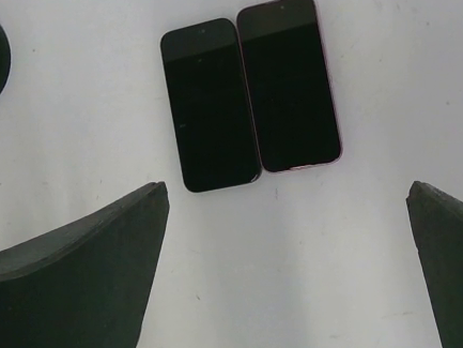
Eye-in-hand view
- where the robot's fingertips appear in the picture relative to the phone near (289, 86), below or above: Below.
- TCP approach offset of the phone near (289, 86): 18.2 cm.
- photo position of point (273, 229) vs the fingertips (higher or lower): Lower.
